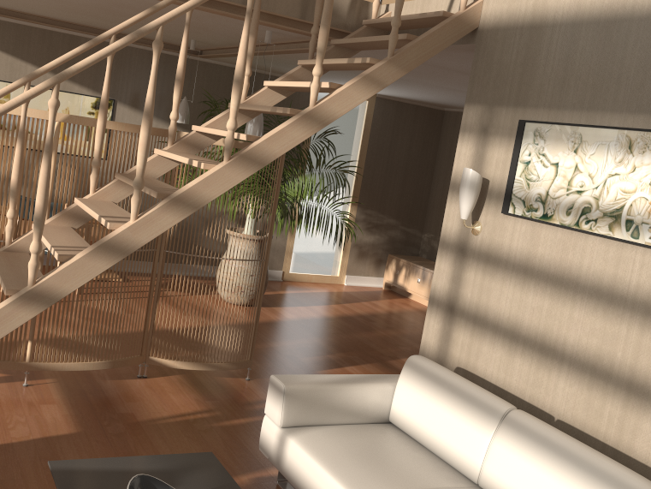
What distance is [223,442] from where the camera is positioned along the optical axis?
13.9 feet

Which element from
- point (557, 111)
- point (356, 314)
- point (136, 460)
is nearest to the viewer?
point (136, 460)

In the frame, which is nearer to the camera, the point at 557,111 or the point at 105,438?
the point at 557,111

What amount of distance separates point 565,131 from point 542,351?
3.46ft

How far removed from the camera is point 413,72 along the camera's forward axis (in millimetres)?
6215

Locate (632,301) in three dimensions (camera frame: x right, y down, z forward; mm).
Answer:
(1302, 239, 3263)

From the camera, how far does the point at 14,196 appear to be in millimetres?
4130

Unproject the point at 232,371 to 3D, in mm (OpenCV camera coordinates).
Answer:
(-672, 910, 5466)

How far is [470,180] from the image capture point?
4.01 meters

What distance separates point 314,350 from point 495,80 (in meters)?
3.05

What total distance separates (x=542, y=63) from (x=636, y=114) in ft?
2.16

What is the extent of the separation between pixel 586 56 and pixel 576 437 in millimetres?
1755

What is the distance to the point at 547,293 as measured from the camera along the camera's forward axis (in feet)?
12.1

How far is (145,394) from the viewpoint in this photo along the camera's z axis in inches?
186

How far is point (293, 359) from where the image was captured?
6021mm

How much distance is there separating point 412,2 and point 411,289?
4884 millimetres

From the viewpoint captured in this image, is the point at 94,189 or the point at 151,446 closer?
the point at 151,446

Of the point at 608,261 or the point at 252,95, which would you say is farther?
the point at 252,95

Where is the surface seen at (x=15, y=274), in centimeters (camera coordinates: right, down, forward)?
(-151, 15, 368)

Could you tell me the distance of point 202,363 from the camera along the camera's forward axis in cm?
505

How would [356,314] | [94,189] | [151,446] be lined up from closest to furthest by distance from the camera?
[151,446]
[94,189]
[356,314]

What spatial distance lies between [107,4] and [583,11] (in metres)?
3.60

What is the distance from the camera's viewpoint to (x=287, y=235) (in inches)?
358
